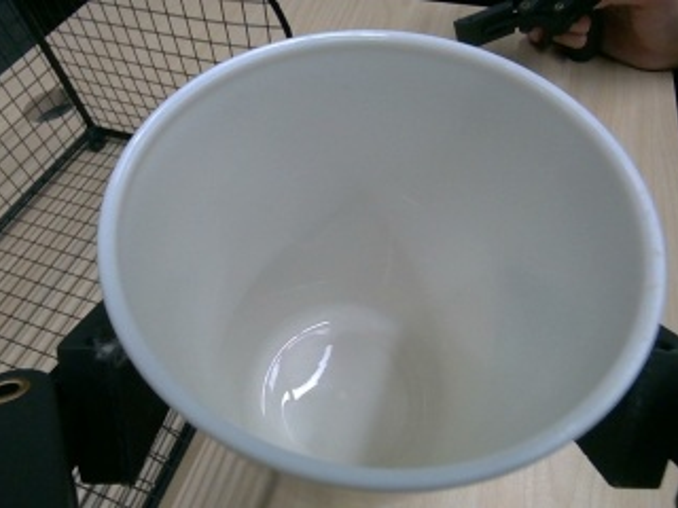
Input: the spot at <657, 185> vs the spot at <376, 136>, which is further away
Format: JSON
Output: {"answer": "spot at <657, 185>"}
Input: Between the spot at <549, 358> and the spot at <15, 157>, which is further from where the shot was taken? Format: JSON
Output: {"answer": "spot at <15, 157>"}
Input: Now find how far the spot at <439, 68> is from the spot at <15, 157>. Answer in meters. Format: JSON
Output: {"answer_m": 0.413}
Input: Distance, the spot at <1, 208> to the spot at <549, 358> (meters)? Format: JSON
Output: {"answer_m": 0.395}
